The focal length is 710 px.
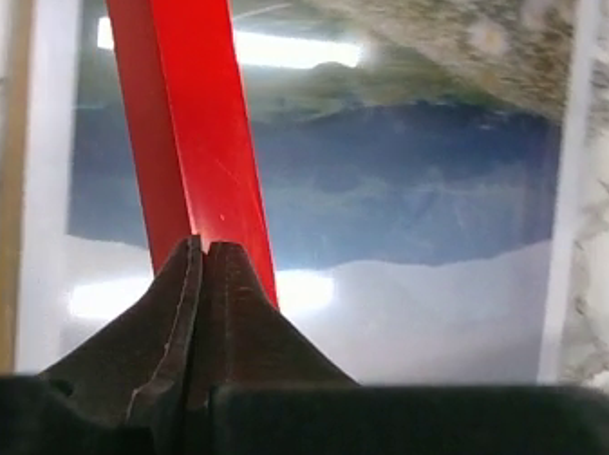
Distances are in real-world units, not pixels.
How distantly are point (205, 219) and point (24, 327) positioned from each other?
5.52 inches

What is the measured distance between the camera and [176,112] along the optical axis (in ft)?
0.49

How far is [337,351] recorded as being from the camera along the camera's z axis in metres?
0.34

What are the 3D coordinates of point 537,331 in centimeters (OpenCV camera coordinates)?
(12.8, 5.7, 40.7)

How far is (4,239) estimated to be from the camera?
0.25 meters

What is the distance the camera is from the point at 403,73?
327 mm

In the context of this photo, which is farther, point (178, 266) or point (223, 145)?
point (223, 145)

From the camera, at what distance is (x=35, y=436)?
3.9cm

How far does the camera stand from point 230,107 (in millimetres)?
156

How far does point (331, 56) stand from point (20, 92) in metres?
0.13

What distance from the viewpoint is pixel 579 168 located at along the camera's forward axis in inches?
15.96

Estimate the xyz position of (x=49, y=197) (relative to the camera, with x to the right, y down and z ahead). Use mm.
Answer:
(-94, -11, 255)

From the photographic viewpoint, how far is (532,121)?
377 mm

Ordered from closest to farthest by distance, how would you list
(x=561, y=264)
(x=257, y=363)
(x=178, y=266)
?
(x=257, y=363) < (x=178, y=266) < (x=561, y=264)

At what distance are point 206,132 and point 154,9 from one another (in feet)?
0.09

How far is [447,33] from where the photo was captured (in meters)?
0.34

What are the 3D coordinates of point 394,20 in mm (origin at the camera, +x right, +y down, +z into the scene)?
(41, -94, 320)

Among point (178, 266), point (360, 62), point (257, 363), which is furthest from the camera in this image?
point (360, 62)

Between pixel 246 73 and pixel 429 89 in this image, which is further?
pixel 429 89

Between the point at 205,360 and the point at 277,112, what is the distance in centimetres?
21.9

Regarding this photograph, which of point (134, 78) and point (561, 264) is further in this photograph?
point (561, 264)

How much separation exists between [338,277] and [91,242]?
4.59 inches

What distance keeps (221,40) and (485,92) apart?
229mm
